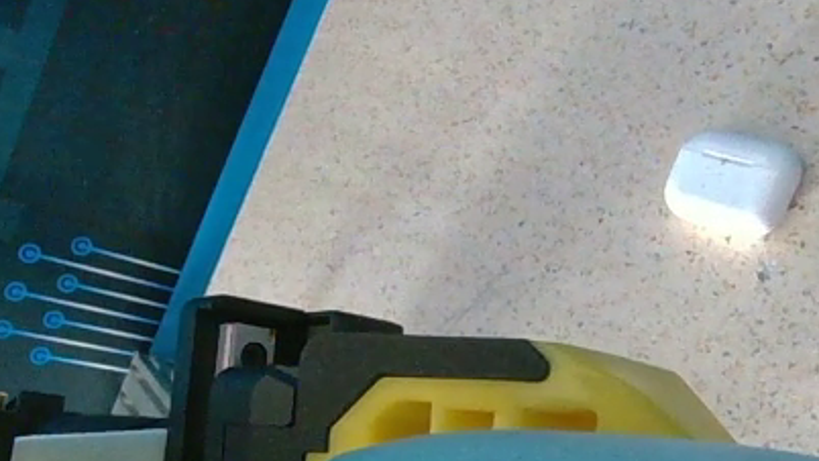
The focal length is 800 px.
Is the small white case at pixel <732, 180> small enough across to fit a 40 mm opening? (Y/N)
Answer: N.
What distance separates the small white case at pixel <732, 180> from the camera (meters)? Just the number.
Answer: 0.36
